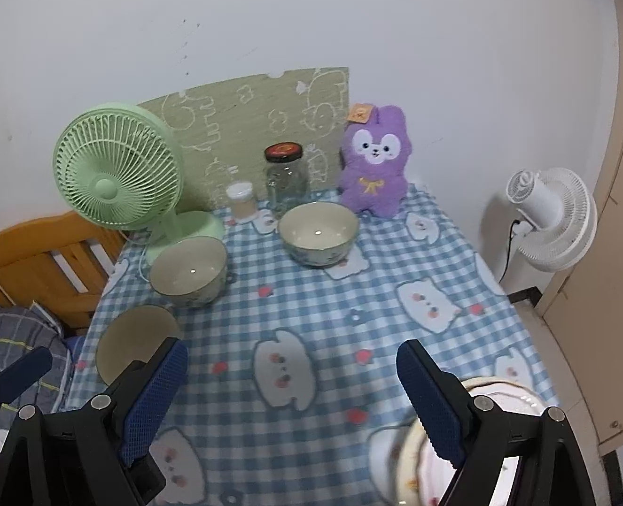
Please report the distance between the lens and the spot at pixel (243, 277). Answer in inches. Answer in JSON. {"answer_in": 18.4}
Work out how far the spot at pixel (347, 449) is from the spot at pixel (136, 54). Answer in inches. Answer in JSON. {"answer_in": 27.5}
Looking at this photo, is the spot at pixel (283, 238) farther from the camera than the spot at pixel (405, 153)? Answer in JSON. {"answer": false}
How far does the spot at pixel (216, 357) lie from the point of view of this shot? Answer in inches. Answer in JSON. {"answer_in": 14.0}
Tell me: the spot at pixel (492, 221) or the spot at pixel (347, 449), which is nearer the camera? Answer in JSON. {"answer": "spot at pixel (347, 449)"}
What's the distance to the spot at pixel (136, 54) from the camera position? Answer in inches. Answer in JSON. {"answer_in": 14.6}
